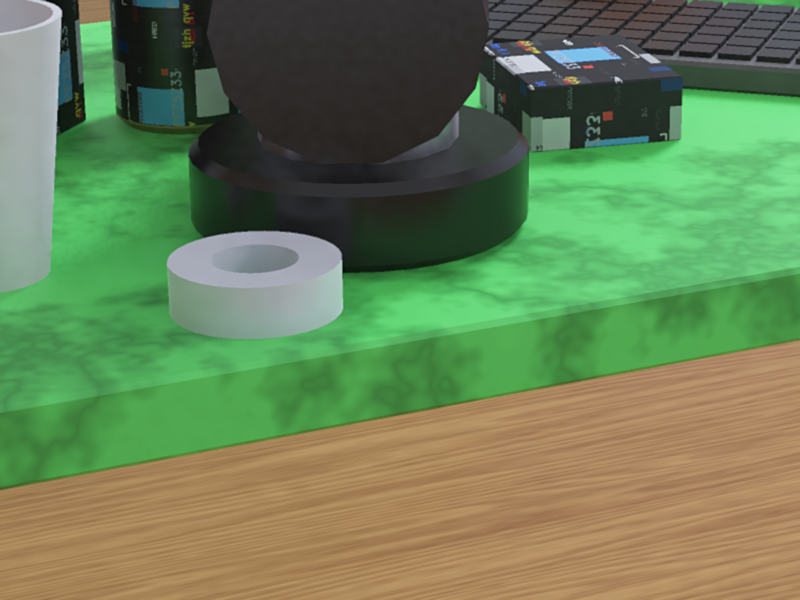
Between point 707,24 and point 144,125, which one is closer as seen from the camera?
point 144,125

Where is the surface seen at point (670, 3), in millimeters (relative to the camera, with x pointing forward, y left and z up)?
(1209, -143, 157)

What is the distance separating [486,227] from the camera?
875 mm

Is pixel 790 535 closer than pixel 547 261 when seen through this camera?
No

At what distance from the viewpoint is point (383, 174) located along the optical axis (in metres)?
0.862

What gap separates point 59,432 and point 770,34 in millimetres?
520

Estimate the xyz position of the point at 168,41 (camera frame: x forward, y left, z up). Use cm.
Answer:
(102.8, 10.4, 11.6)

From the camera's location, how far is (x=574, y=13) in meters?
1.191

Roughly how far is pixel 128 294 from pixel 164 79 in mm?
214

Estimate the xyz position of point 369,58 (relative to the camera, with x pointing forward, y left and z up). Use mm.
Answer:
(843, 11, 89)

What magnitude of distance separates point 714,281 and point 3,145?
265 millimetres

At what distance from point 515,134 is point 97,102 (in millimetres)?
273

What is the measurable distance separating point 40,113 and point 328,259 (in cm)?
11.9

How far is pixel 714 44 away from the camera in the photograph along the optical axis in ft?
3.691

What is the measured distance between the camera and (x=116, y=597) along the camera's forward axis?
2.466m

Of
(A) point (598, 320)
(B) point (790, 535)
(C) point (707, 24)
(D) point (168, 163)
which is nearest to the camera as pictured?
(A) point (598, 320)

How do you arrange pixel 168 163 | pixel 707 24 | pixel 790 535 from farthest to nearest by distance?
pixel 790 535 > pixel 707 24 > pixel 168 163

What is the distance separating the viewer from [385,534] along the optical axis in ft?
8.537

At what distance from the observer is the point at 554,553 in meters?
2.550

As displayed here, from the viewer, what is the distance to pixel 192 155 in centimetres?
90.0

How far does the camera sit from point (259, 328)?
2.617 feet

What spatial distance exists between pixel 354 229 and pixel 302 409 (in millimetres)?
91
